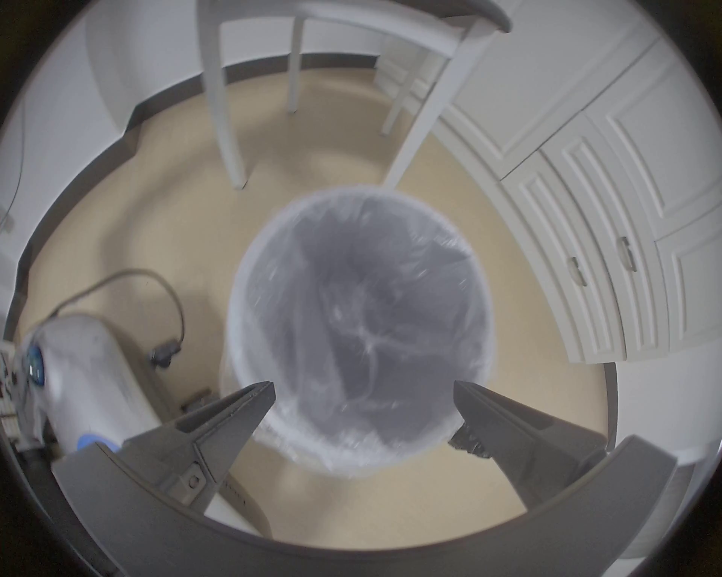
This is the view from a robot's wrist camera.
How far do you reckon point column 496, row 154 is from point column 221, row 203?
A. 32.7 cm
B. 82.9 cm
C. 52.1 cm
B.
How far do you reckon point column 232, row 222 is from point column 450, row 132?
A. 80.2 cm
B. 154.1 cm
A.
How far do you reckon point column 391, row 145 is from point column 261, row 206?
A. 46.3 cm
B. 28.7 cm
A.
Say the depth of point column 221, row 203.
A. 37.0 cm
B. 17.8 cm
A.
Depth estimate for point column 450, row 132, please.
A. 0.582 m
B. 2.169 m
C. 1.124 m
A.
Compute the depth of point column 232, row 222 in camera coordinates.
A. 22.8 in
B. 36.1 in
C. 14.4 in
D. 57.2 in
C.
